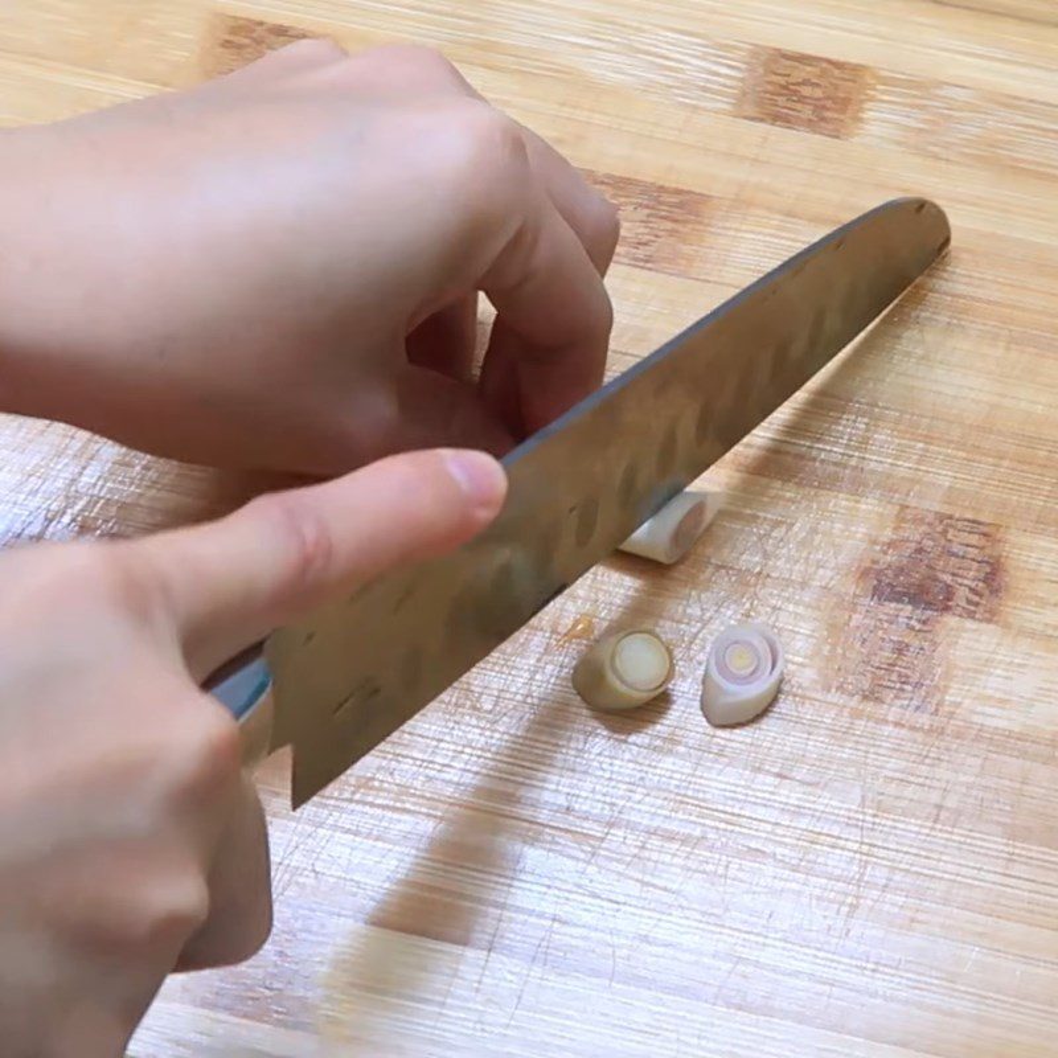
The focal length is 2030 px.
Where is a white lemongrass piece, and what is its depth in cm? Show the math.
Location: (742, 675)
Edge pixels: (718, 726), (765, 624)
Size in pixels = √((765 − 718)² + (726 − 624)²) = 112 px
Real size ≈ 2.5 cm
Distance from the camera = focal length × real size ÷ size in pixels = 2030 × 2.5 ÷ 112 = 45.3 cm
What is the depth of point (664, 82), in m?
0.529
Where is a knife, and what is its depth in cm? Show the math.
Location: (577, 500)
Edge pixels: (270, 743), (936, 209)
Size in pixels = √((936 − 270)² + (743 − 209)²) = 854 px
Real size ≈ 18.2 cm
Distance from the camera = focal length × real size ÷ size in pixels = 2030 × 18.2 ÷ 854 = 43.3 cm
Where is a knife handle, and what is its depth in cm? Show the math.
Location: (246, 700)
Edge pixels: (240, 655), (257, 762)
Size in pixels = √((257 − 240)² + (762 − 655)²) = 108 px
Real size ≈ 1.9 cm
Distance from the camera = focal length × real size ÷ size in pixels = 2030 × 1.9 ÷ 108 = 35.7 cm
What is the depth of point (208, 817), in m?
0.339
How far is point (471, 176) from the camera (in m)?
0.419
